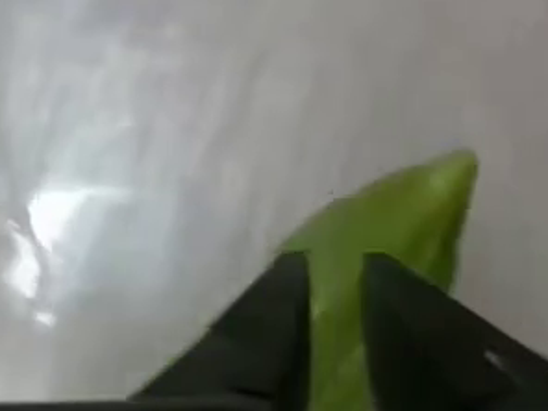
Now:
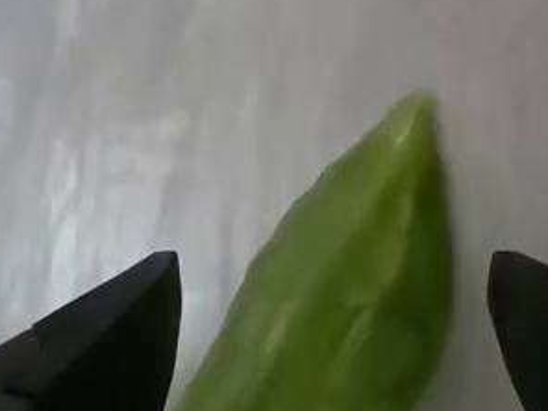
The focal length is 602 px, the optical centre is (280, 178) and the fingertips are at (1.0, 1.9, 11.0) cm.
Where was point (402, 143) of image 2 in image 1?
[441, 190]
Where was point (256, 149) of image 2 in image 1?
[292, 137]
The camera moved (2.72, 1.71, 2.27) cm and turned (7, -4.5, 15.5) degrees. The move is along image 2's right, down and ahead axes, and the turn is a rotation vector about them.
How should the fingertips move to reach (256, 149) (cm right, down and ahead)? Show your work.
In image 1: (292, 137)
Lens distortion: small
With the camera's turn undone = (292, 137) rotated by (-7, 4.5, -15.5) degrees = (337, 202)
Shift in x = 337 - 256 = 81 px
Pixels from centre = 337 - 280 = 57 px
Depth = (focal length * move right - pixels from centre * move ahead) / shift = (602 * 2.72 - 57 * 2.27) / 81 = (1637.44 - 129.39) / 81 = 1508.05 / 81 = 18.6 cm
Right of the camera = (x - centre x) * depth / focal length = (256 - 280) * 18.6 / 602 = -0.7 cm
Down from the camera = (y - centre y) * depth / focal length = (149 - 178) * 18.6 / 602 = -0.9 cm
Offset = (right, down, depth) - fingertips = (-0.7, -0.9, 18.6) - (1.0, 1.9, 11.0) = (-1.7, -2.8, 7.6) cm
Would closing now pinch that exact spot? no
